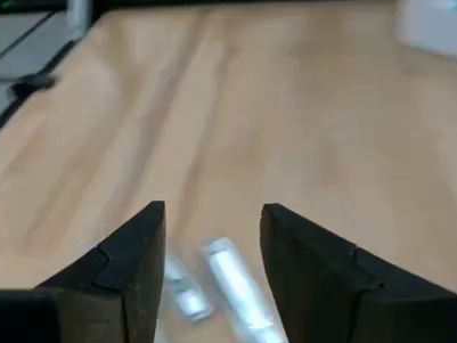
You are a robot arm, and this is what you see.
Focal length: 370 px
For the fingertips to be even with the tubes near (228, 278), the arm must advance 0.088 m.
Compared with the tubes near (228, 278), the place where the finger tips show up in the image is higher.
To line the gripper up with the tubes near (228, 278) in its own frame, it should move 0.022 m to the right and 0.096 m down.
